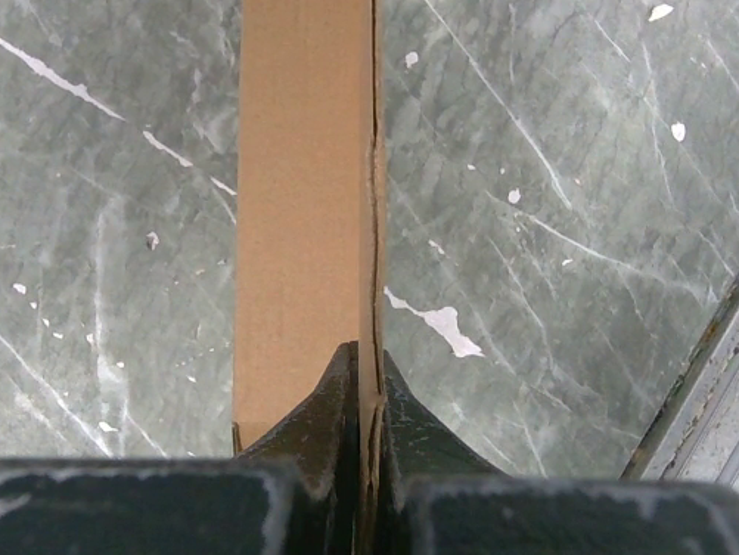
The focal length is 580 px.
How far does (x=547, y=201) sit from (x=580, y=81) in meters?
0.07

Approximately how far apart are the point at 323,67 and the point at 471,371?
0.571ft

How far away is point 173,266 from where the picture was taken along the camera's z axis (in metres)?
0.30

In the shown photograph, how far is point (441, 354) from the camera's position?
310 mm

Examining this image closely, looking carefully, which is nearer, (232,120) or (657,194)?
(232,120)

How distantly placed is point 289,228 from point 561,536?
19.0 centimetres

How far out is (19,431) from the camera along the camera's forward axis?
28.7cm

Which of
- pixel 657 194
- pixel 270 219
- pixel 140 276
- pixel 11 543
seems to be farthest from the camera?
pixel 657 194

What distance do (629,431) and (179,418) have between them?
0.798 feet

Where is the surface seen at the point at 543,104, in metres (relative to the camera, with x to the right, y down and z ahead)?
(0.098, -0.097, 0.326)

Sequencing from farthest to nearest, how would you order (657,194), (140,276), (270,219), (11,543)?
(657,194)
(140,276)
(270,219)
(11,543)

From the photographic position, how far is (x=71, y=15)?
304 millimetres

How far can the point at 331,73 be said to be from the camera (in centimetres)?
22.2

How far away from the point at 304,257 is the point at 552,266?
0.16m

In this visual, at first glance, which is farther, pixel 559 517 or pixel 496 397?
pixel 496 397

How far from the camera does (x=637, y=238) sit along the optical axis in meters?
0.33

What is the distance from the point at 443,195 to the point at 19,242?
0.22 metres

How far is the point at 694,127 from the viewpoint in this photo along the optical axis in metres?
0.33

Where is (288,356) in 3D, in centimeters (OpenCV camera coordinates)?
(-3.1, 3.0, 22.1)

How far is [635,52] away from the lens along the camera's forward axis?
0.33 m

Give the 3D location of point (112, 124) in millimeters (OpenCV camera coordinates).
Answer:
(-134, -80, 302)

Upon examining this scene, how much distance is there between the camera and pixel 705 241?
0.33 metres

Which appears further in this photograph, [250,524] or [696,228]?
[696,228]
